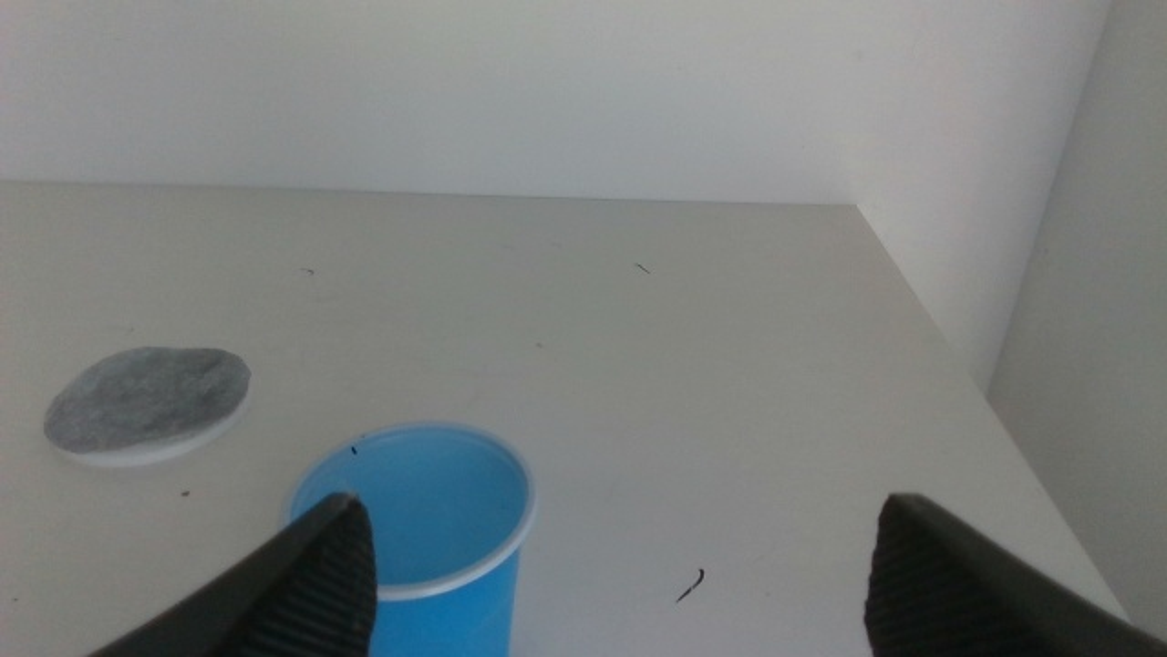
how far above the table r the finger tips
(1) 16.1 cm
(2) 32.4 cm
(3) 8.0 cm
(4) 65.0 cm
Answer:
(1) 16.1 cm
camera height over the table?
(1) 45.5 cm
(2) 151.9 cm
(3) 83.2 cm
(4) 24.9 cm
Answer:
(4) 24.9 cm
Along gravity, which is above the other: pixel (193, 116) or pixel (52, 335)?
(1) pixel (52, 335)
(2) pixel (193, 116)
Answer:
(2) pixel (193, 116)
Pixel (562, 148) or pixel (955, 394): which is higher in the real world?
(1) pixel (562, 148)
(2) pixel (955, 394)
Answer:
(1) pixel (562, 148)
